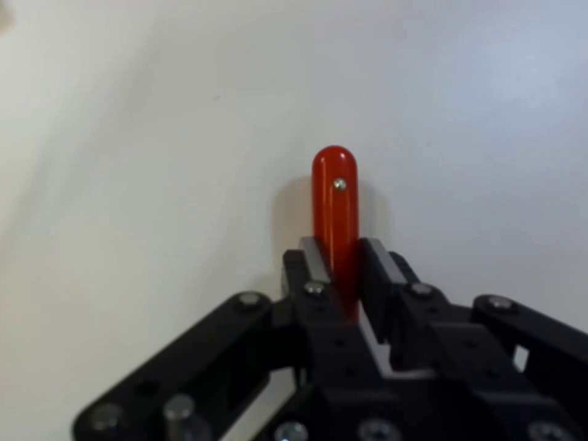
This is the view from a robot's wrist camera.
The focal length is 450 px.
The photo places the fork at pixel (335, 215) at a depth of 0.166 m.
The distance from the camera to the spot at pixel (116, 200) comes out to 0.182 m.
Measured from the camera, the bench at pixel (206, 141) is 0.189 m away.
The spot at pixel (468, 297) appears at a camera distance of 0.185 m.
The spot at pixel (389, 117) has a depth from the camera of 0.198 m.
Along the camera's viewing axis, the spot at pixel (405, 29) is 0.207 m out.
